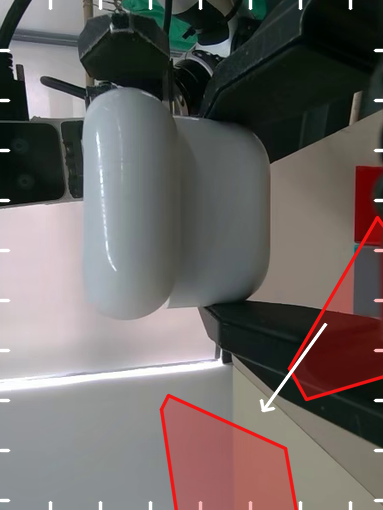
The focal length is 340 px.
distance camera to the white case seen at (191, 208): 8.5cm.
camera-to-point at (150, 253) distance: 7.3cm.
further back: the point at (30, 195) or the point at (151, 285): The point at (30, 195).
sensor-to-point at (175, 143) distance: 7.7cm.
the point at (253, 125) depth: 9.2cm.
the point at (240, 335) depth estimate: 7.5cm.
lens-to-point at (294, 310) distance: 8.4cm.
